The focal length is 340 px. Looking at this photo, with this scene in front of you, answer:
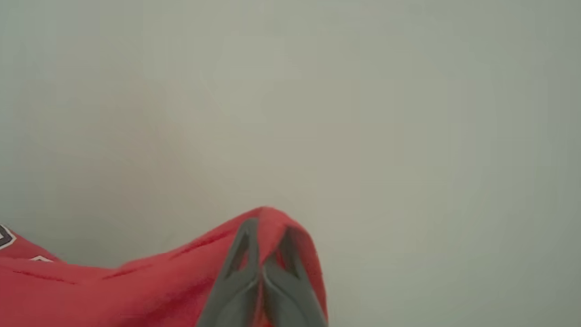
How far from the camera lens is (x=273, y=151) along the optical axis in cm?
32.5

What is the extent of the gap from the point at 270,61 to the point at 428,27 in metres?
0.129

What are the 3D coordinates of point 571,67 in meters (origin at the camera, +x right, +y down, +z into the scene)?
(0.218, -0.074, 0.277)

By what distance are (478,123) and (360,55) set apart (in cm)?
11.5

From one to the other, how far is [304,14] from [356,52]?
5.3 centimetres

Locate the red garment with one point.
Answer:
[9, 302]

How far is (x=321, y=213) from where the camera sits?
1.085ft

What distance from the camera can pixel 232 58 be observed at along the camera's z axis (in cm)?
31.3

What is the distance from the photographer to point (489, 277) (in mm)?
320

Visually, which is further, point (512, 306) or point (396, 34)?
point (512, 306)

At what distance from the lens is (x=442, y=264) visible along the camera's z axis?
32.4 centimetres

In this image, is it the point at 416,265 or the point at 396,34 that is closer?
the point at 396,34

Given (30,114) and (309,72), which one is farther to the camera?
(30,114)

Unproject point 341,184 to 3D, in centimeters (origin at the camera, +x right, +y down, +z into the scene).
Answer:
(4.8, 2.1, 32.2)

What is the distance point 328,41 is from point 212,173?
0.161m

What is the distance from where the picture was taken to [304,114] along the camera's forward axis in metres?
0.314

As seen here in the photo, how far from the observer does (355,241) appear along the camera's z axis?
0.332m

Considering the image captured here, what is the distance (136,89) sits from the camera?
332mm
